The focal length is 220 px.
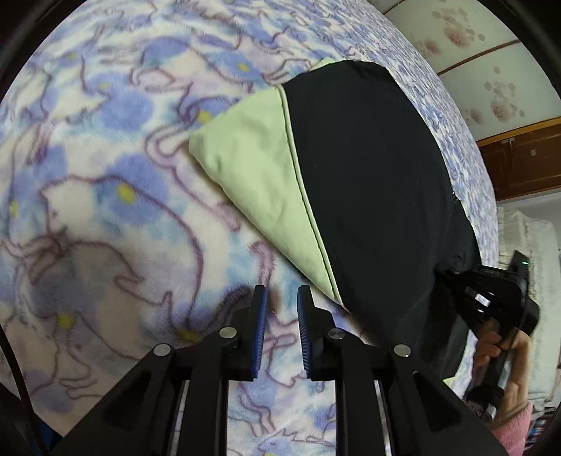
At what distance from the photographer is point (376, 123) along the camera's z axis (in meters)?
0.20

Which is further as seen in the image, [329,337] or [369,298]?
[369,298]

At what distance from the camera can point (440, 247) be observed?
0.24 m

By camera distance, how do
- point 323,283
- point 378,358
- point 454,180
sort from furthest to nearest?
point 454,180 > point 323,283 > point 378,358

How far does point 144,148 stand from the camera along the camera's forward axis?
0.413 ft

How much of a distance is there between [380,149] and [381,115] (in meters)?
0.06

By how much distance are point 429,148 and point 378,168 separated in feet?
0.57

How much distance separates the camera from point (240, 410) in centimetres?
13.7

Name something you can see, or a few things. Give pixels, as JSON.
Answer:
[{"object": "bedspread", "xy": [105, 182]}]

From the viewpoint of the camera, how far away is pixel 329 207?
0.16 m

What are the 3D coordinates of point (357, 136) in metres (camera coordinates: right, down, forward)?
(0.076, -0.098, 0.187)

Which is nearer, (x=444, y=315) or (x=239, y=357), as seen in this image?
(x=239, y=357)

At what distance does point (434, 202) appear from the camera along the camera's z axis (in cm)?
24.4

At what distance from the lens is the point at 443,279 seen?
22.4 centimetres

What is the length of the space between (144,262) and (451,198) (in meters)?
0.42

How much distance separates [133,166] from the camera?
0.12 meters

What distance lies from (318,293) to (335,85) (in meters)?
0.21

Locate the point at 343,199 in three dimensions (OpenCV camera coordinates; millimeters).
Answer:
(52, -30, 168)
